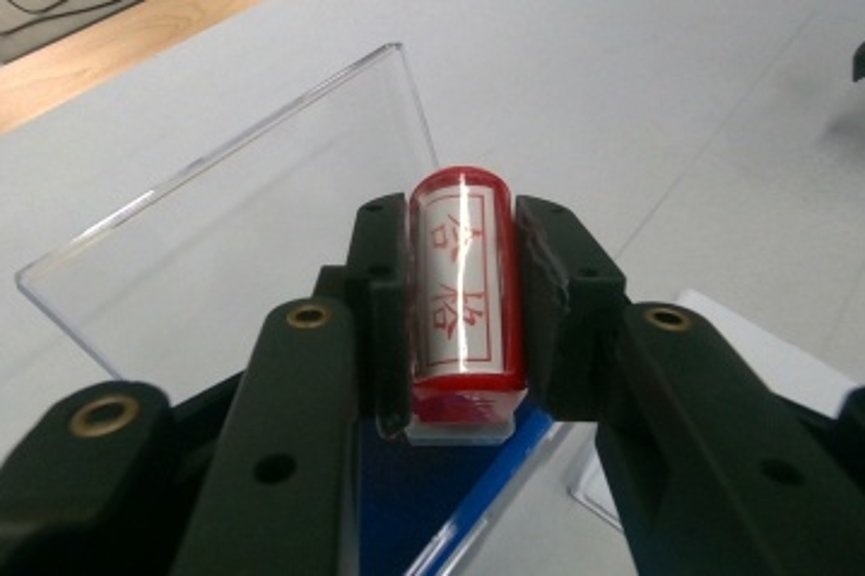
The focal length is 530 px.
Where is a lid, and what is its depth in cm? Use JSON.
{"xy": [239, 227], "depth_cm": 25.2}
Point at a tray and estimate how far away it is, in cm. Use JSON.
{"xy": [420, 507], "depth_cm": 17.2}
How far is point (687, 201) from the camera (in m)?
0.268
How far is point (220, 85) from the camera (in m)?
0.316
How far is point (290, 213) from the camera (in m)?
0.257
